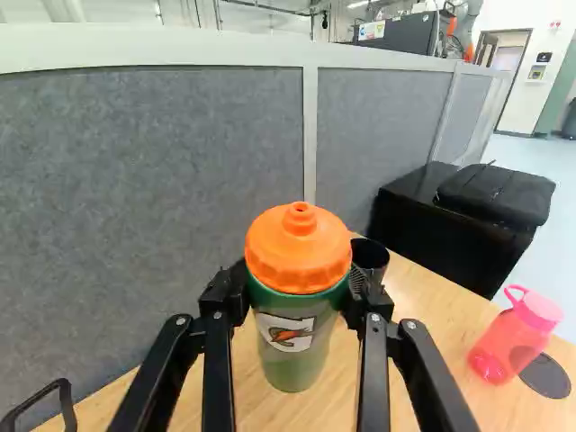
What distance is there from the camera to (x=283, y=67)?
1.267ft

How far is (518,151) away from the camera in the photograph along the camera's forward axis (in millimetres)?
4055

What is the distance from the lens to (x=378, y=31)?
1104 millimetres

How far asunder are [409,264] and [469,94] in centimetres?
116.2

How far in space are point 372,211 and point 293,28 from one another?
6.08 meters

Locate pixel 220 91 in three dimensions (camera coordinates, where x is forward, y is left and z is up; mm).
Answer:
(337, 117, 211)

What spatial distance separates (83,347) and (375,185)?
2.858 ft

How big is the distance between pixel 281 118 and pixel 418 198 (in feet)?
1.78

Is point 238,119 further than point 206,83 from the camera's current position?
Yes

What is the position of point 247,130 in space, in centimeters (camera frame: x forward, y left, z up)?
(39.2, 8.6, 17.2)

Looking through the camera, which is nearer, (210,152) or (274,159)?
(210,152)

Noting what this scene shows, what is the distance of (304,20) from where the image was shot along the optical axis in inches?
192.23

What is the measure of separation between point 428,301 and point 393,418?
0.27m

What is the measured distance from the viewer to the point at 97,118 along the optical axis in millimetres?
257

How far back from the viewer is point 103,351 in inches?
14.66

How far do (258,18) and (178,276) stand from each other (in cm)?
625.0

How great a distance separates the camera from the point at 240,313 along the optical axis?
0.14 metres

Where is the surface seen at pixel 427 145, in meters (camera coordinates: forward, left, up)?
(0.997, -0.625, 0.373)

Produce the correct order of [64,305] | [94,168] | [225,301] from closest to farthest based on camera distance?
[225,301] → [94,168] → [64,305]

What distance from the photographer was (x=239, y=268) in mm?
157

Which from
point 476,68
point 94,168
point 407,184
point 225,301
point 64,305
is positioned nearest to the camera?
point 225,301

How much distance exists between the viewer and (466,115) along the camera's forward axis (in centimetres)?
124.7
